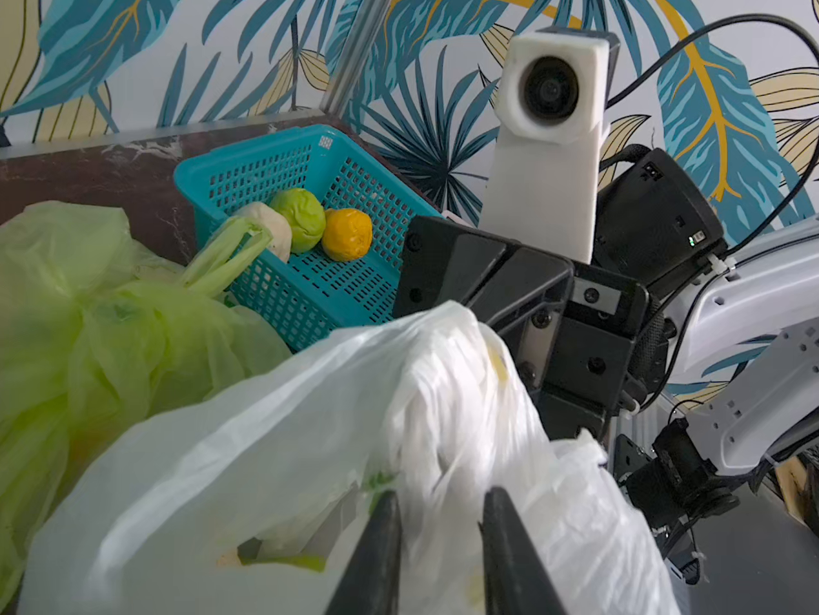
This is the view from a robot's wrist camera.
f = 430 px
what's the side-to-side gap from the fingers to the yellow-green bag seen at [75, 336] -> 189 millimeters to the left, approximately.
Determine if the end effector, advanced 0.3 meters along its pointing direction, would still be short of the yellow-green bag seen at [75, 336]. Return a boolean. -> false
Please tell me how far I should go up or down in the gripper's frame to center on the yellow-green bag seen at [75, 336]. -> Move the gripper 47 millimeters down.
